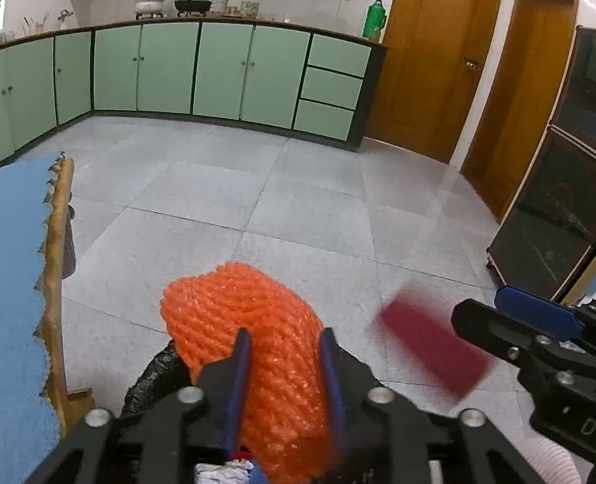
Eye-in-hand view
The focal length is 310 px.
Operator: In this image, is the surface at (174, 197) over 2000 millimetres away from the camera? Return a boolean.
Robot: false
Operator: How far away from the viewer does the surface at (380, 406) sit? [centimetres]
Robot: about 7 centimetres
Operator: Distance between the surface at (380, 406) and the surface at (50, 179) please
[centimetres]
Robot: about 33 centimetres
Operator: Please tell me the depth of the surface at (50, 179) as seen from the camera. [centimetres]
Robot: about 23 centimetres
